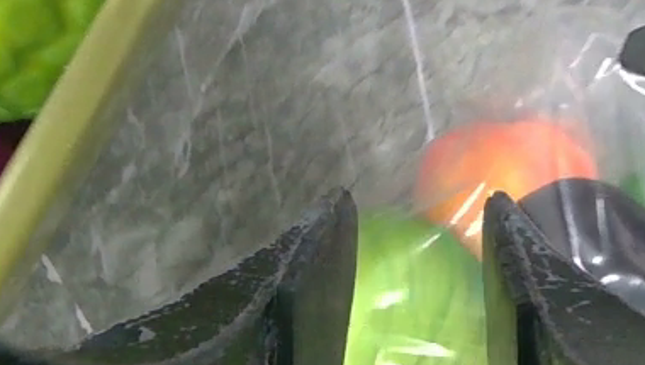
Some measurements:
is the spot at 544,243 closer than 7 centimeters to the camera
no
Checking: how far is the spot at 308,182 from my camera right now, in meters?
roughly 0.326 meters
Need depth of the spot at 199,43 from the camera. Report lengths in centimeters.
roughly 32.5 centimeters
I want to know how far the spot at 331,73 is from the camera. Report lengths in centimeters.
roughly 33.5 centimeters
